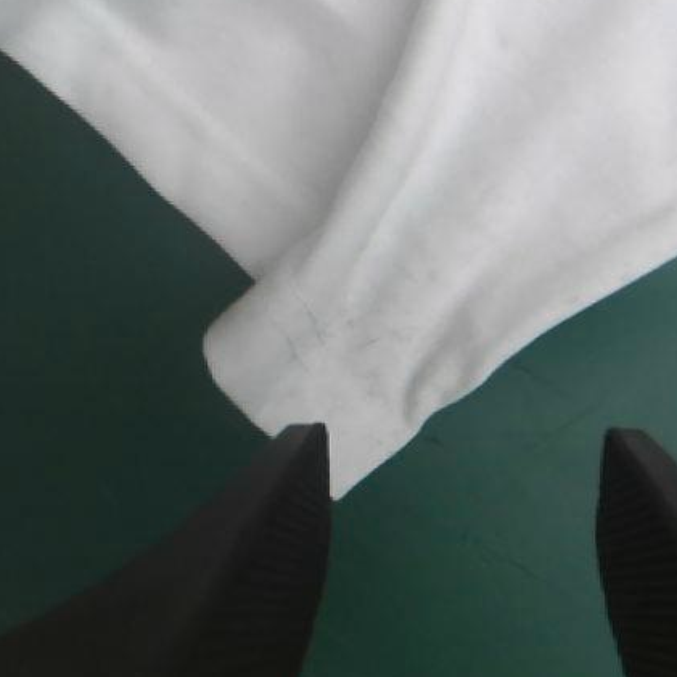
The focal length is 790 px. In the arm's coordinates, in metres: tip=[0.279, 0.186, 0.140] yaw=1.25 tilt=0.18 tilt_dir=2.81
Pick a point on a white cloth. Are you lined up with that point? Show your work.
White cloth: at (444, 134)
Where the gripper would land: (460, 374)
Offset right in the picture ≈ -0.005 m
Offset up in the picture ≈ 0.052 m
Picture right, in the arm's axes = (cos(yaw), sin(yaw)) = (cos(1.25), sin(1.25)) = (0.315, 0.949)
Picture up, in the arm's axes = (-sin(yaw), cos(yaw)) = (-0.949, 0.315)
Move = offset right × picture right + offset up × picture up = -0.005 × (0.315, 0.949) + 0.052 × (-0.949, 0.315) = (-0.051, 0.012) m
New position = tip + move = (0.279, 0.186) + (-0.051, 0.012) = (0.228, 0.198) m
Length of the move = √((-0.051)² + 0.012²) = 0.052 m
Lined up (within 0.02 m)? 0.052 ≥ 0.02, so no
